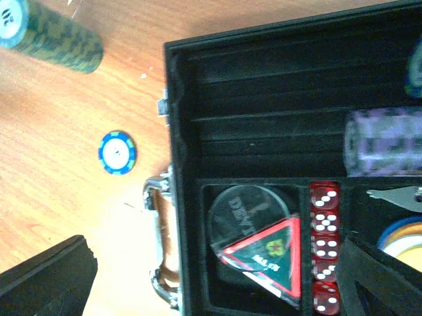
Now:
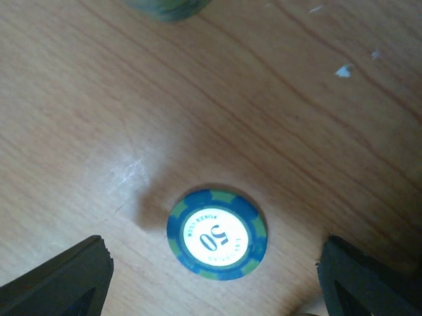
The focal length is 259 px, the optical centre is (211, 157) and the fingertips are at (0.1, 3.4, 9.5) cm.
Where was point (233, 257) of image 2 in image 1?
[123, 161]
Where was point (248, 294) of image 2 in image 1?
[134, 180]
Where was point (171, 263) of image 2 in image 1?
[103, 173]
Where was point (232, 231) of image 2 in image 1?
[121, 148]
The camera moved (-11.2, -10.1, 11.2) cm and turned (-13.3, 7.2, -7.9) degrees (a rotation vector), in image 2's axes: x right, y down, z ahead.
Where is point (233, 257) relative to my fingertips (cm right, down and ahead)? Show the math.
In image 1: (123, 161)
Lens distortion: small
Without the rotation = (123, 161) rotated by (13.3, -7.2, 7.9) degrees = (86, 83)
Shift in y = 83 − 257 = -174 px
Pixels from centre = 83 − 157 = -74 px
Depth = (focal length × move down − pixels from centre × move ahead) ÷ shift = (259 × (-10.1) − (-74) × 11.2) ÷ (-174) = (-2615.9 − (-828.8)) ÷ (-174) = -1787.1 ÷ (-174) = 10.3 cm
Right of the camera = (x − centre x) × depth ÷ focal length = (233 − 211) × 10.3 ÷ 259 = 0.9 cm
Down from the camera = (y − centre y) × depth ÷ focal length = (257 − 157) × 10.3 ÷ 259 = 4.0 cm
From the fingertips = (right, down, depth) − fingertips = (0.9, 4.0, 10.3) − (0.1, 3.4, 9.5) = (0.8, 0.6, 0.8) cm
Between the fingers? yes
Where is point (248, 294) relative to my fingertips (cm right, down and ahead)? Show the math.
In image 1: (134, 180)
Lens distortion: small
Without the rotation = (134, 180) rotated by (13.3, -7.2, 7.9) degrees = (97, 105)
Shift in y = 105 − 294 = -189 px
Pixels from centre = 105 − 157 = -52 px
Depth = (focal length × move down − pixels from centre × move ahead) ÷ shift = (259 × (-10.1) − (-52) × 11.2) ÷ (-189) = (-2615.9 − (-582.4)) ÷ (-189) = -2033.5 ÷ (-189) = 10.8 cm
Right of the camera = (x − centre x) × depth ÷ focal length = (248 − 211) × 10.8 ÷ 259 = 1.5 cm
Down from the camera = (y − centre y) × depth ÷ focal length = (294 − 157) × 10.8 ÷ 259 = 5.7 cm
From the fingertips = (right, down, depth) − fingertips = (1.5, 5.7, 10.8) − (0.1, 3.4, 9.5) = (1.4, 2.3, 1.3) cm
Between the fingers? no
